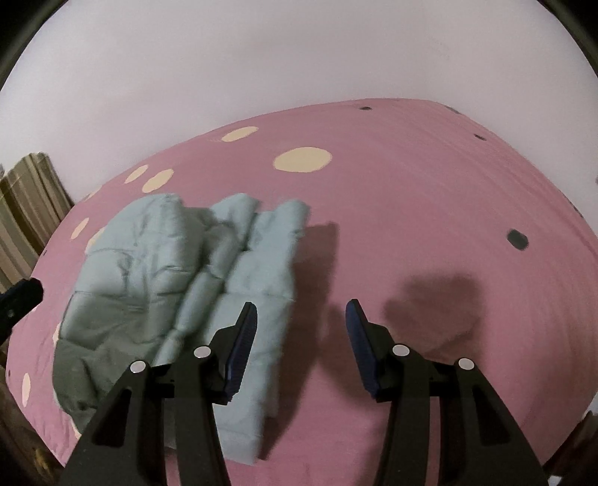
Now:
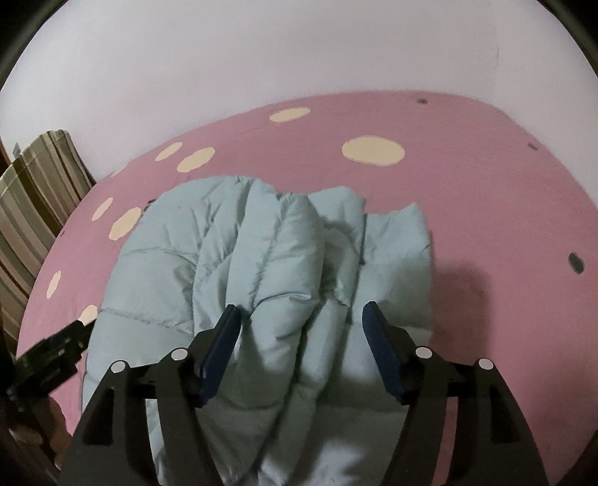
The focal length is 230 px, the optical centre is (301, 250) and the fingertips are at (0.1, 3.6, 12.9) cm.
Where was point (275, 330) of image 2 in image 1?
[157, 290]
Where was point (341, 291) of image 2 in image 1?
[214, 268]
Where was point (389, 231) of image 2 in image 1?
[271, 224]
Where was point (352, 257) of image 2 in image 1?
[230, 244]
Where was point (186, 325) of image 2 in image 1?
[123, 299]
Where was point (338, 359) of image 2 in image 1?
[209, 315]
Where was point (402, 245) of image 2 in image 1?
[274, 233]
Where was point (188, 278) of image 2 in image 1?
[127, 267]
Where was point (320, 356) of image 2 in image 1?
[186, 310]
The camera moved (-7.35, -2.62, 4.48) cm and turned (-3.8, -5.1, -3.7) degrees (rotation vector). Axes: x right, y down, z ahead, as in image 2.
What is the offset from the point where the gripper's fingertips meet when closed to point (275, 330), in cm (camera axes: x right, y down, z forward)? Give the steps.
Match in image 1: (157, 290)
Lens distortion: too large to triangulate
Estimated depth ≈ 10.4 cm
Right of the camera ≈ -1.2 cm
Down from the camera ≈ 3.8 cm
From the fingertips = (right, down, depth) − fingertips = (-1.2, 3.8, 10.4) − (0.1, 3.6, 12.9) = (-1.3, 0.2, -2.5) cm
Would the fingertips close on that exact spot? yes
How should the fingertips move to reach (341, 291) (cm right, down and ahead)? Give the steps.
Match in image 1: (214, 268)
Lens distortion: small
Without the rotation = (214, 268) rotated by (3.8, 5.1, 3.7) degrees = (236, 248)
Parallax in x = 236 − 341 = -105 px
Pixels from centre = 236 − 301 = -65 px
Depth = (focal length × move right − pixels from centre × move ahead) ÷ parallax = (230 × (-7.35) − (-65) × 4.48) ÷ (-105) = (-1690.5 − (-291.2)) ÷ (-105) = -1399.3 ÷ (-105) = 13.3 cm
Right of the camera = (x − centre x) × depth ÷ focal length = (341 − 301) × 13.3 ÷ 230 = 2.3 cm
Down from the camera = (y − centre y) × depth ÷ focal length = (291 − 250) × 13.3 ÷ 230 = 2.4 cm
From the fingertips = (right, down, depth) − fingertips = (2.3, 2.4, 13.3) − (0.1, 3.6, 12.9) = (2.2, -1.2, 0.4) cm
Would the fingertips close on that exact spot? maybe
